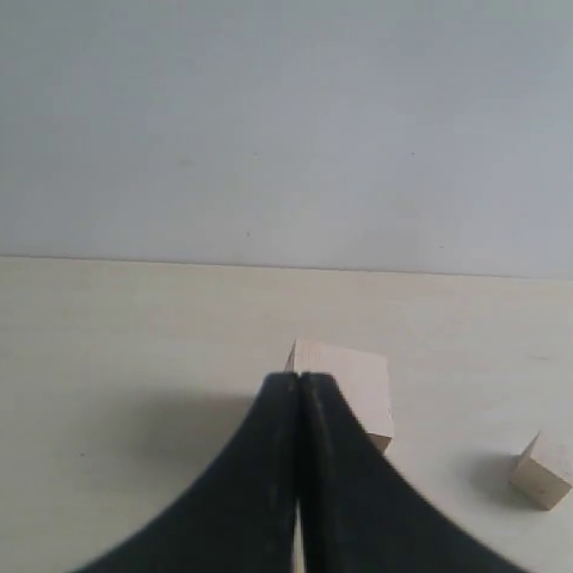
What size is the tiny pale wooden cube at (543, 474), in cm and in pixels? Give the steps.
Real span ≈ 5.3 cm
Endpoints: (527, 496), (564, 448)
Span in the image = √((564 − 527)² + (496 − 448)²) = 61 px
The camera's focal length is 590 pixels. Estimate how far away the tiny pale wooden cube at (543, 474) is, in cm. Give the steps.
Depth = focal length × real span ÷ span in the image = 590 × 5.3 ÷ 61 = 51.3 cm
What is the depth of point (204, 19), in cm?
47.7
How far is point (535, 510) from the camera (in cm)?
51.1
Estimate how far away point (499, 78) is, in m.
0.577
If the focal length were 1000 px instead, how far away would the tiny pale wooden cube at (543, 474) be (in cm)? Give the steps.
Depth = focal length × real span ÷ span in the image = 1000 × 5.3 ÷ 61 = 86.9 cm
